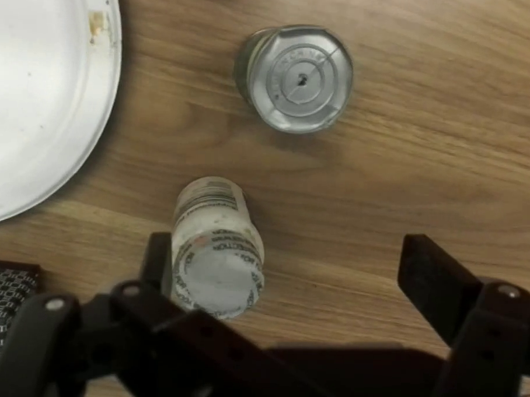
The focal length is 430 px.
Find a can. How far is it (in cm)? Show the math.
Location: (294, 62)
Endpoints: (293, 25), (293, 133)
Apparent size = 133 - 25 = 108 px
True size ≈ 4.4 cm
Distance from the camera = focal length × true size / apparent size = 430 × 4.4 / 108 = 17.5 cm
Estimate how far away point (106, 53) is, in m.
0.215
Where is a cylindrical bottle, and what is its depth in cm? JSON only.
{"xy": [216, 240], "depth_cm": 18.3}
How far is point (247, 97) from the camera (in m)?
0.196
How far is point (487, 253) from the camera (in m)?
0.281
